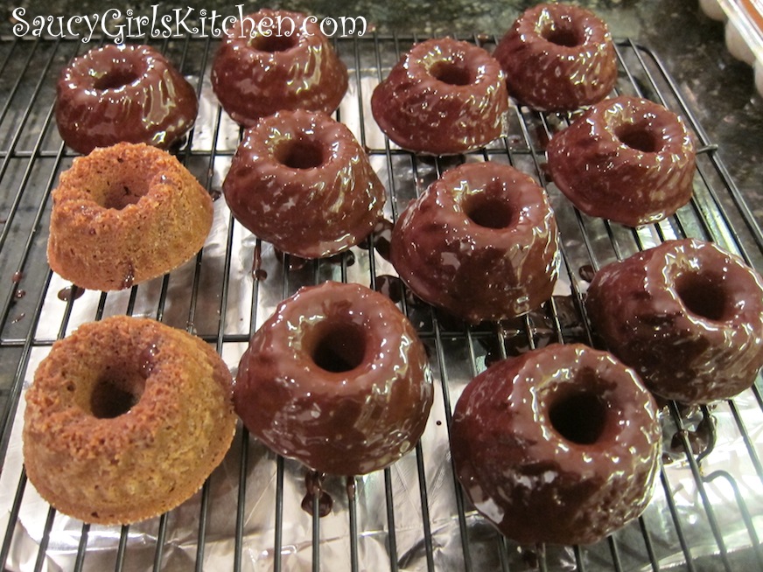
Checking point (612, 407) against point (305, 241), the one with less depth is point (612, 407).
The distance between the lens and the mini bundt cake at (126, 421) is 363 mm.
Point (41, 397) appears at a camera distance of 366 mm.
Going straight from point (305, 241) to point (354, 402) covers 114 mm.
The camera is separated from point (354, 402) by 369 mm.
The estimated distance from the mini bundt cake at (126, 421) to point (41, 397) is 36 mm.
